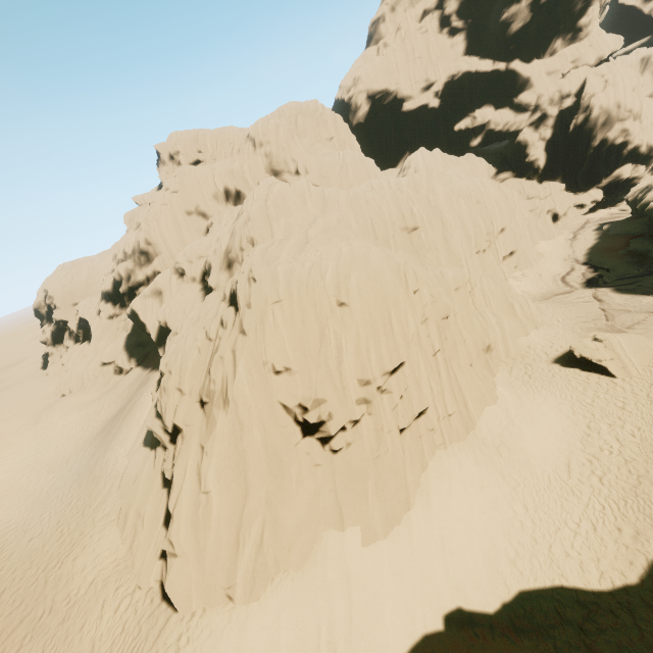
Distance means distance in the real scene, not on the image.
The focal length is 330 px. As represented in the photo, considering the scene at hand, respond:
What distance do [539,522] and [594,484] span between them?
3.29m

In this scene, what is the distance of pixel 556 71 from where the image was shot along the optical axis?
41.2 meters

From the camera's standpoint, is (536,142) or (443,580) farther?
(536,142)

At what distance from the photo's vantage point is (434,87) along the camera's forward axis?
48.1 metres

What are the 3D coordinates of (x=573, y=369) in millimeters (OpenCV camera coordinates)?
(15038, 2635, 19844)

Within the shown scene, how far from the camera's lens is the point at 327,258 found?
1603 centimetres

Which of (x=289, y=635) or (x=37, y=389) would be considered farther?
(x=37, y=389)

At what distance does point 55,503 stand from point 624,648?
26.0 metres

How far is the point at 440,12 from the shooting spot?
48.6 meters

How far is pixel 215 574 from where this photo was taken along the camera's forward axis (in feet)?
37.0

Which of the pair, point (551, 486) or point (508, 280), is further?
point (508, 280)

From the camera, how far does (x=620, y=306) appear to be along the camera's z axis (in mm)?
23938

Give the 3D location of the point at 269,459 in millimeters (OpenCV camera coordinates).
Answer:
(-2305, 5419, 13289)

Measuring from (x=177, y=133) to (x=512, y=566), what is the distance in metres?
61.1

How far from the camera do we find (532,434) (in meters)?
16.2

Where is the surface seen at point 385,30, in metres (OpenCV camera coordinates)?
(9.64, -48.71, 53.66)

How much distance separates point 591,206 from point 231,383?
52.7 meters

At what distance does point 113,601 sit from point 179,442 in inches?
232

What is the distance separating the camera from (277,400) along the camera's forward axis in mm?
13930

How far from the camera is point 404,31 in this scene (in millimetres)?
51062

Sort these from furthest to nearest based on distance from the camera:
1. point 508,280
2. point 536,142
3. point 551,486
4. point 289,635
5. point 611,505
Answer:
point 536,142 > point 508,280 > point 551,486 > point 611,505 > point 289,635

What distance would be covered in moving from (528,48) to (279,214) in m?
46.1

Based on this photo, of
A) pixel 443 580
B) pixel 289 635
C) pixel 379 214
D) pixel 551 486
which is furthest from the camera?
pixel 379 214
